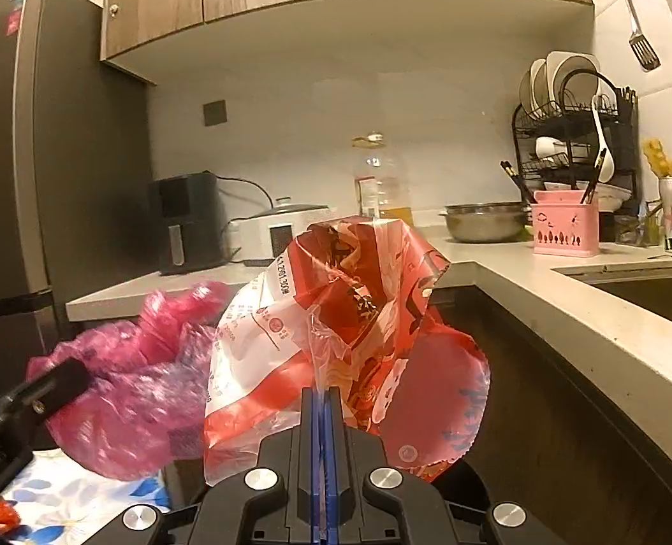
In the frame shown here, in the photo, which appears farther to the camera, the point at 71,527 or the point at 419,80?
the point at 419,80

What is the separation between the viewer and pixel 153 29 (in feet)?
2.988

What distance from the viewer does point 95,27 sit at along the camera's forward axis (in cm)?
90.6

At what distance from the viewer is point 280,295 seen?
0.572 ft

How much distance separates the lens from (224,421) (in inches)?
5.37

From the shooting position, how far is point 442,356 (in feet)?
0.492

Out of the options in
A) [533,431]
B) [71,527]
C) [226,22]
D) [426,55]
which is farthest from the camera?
[426,55]

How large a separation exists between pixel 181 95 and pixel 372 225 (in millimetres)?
1405

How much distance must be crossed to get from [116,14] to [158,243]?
784 mm

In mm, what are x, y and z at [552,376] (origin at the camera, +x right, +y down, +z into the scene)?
(273, 124, 428)

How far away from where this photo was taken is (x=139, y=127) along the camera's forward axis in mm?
1230

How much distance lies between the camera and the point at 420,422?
0.140 meters

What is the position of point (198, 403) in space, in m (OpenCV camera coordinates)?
(-0.057, 0.054, 0.150)

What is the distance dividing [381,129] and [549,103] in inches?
22.17

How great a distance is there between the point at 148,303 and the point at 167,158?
1.329 m

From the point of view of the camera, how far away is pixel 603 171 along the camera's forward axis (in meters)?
0.767

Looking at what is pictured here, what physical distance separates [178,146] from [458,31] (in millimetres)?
1069

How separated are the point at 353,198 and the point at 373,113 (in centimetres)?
30.3

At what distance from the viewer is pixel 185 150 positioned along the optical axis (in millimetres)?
1310

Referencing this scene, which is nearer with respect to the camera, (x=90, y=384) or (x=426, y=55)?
(x=90, y=384)

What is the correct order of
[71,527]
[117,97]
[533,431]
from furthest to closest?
[117,97] → [533,431] → [71,527]

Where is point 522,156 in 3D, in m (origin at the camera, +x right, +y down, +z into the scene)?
(0.636, -0.407, 1.202)

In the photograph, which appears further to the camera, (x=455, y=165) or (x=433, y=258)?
(x=455, y=165)
